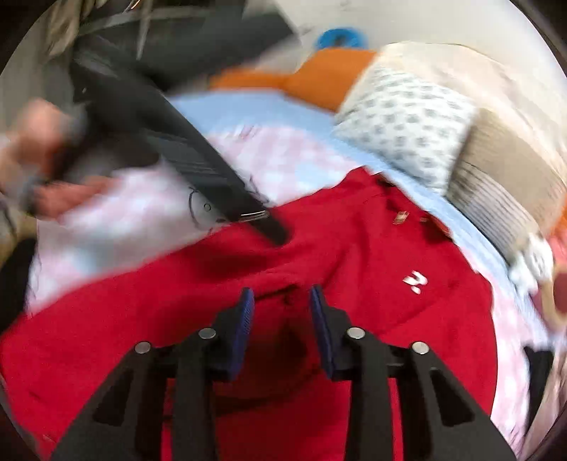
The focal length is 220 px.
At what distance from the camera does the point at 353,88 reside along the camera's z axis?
2.349 feet

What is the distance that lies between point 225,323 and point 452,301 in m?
0.30

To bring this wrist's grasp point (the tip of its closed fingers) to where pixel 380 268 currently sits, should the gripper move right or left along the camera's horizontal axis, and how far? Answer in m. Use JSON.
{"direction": "right", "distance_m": 0.121}

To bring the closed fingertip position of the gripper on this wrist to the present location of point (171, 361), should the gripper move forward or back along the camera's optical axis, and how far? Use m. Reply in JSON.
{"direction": "back", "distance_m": 0.069}

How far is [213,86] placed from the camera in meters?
0.83

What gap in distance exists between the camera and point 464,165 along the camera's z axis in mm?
468

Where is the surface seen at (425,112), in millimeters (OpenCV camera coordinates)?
(432, -377, 477)

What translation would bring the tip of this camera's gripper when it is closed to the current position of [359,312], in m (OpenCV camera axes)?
(0.077, 0.042, 0.075)

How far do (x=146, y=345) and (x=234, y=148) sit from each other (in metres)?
0.52

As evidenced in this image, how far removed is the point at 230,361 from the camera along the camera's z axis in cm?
6.4

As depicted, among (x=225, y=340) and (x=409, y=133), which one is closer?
(x=225, y=340)

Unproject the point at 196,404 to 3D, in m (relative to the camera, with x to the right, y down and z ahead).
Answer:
(-0.024, 0.046, 0.042)

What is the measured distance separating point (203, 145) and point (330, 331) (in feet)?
0.28

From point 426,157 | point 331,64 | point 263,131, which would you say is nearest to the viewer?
point 426,157

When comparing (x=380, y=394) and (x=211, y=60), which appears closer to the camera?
(x=380, y=394)

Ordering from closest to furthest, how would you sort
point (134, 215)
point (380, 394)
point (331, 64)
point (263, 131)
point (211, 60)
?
point (380, 394) < point (211, 60) < point (134, 215) < point (263, 131) < point (331, 64)

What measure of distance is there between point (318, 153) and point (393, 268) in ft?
1.32

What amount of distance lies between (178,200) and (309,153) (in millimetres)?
358

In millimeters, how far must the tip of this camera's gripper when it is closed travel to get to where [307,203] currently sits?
217

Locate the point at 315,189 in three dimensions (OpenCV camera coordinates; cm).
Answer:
(6.4, -9.1, 41.9)

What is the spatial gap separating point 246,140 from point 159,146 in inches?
21.17

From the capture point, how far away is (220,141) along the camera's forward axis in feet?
1.72

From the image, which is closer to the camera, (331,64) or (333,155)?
(333,155)

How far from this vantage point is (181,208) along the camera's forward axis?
12.93 inches

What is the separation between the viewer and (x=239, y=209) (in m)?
0.09

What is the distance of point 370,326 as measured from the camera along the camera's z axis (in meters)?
0.20

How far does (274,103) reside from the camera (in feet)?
3.00
